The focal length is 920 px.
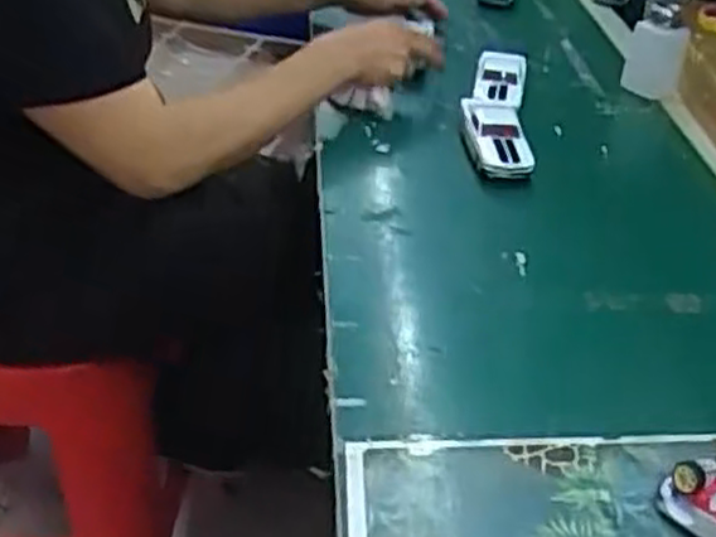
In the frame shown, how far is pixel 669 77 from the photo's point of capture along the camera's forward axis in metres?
1.03

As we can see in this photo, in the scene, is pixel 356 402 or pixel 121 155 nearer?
pixel 356 402

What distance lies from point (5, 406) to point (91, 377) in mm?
95

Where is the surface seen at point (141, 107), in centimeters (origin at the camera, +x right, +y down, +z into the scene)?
(-17.7, -13.4, 80.2)

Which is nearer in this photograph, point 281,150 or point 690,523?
point 690,523

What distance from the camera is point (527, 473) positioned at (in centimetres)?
55.7

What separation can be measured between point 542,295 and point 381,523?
10.63 inches

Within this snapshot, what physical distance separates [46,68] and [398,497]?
0.47 m

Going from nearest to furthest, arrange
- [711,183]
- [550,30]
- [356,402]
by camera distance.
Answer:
[356,402], [711,183], [550,30]

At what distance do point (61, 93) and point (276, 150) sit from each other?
1.712 ft

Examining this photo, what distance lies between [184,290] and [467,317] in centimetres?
58.2

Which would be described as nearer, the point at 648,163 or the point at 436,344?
the point at 436,344

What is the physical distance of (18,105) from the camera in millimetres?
825

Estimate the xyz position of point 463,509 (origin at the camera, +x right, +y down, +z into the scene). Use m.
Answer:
(0.061, 0.140, 0.530)

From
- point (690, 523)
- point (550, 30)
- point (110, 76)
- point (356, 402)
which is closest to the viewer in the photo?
point (690, 523)

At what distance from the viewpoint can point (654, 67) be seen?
103.4cm

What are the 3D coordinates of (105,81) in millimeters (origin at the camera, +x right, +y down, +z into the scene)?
(-203, -153, 792)

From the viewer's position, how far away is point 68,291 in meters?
1.07

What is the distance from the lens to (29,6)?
0.75 meters

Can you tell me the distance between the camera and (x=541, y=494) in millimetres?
541

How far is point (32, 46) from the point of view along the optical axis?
2.536 feet

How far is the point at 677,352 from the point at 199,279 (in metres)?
0.70

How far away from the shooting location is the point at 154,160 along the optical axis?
0.85 metres
